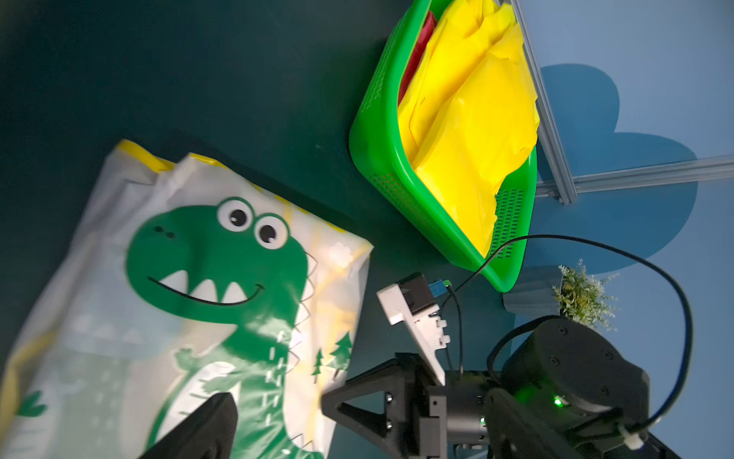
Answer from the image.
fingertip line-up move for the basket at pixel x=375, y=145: 11 mm right, 53 mm up
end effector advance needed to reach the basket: 180 mm
